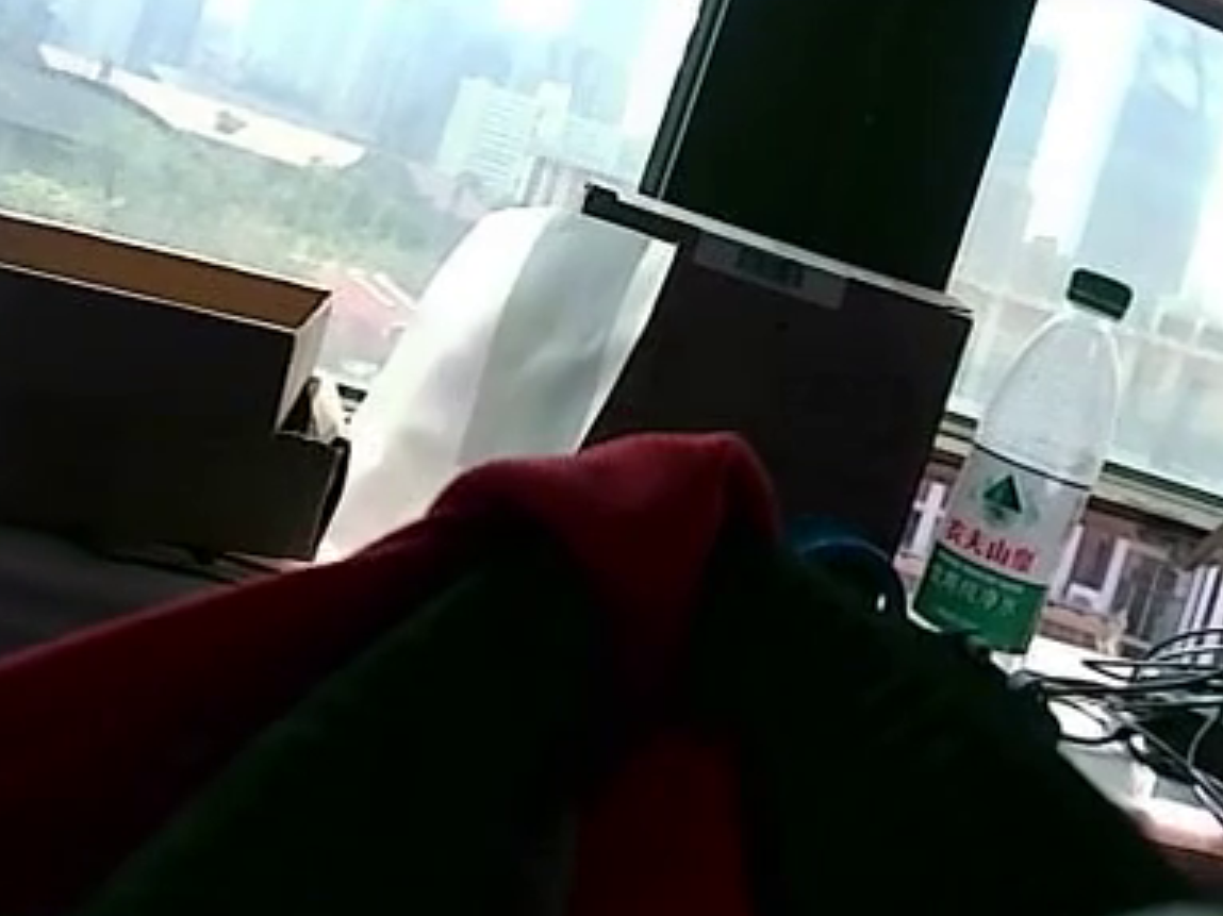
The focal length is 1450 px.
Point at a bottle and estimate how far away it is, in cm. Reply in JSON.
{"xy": [1020, 473], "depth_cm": 78.9}
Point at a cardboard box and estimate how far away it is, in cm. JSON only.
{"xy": [55, 378], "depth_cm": 59.6}
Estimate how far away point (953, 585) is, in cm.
79.3
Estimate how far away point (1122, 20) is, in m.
1.075
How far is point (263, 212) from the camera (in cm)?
95.4
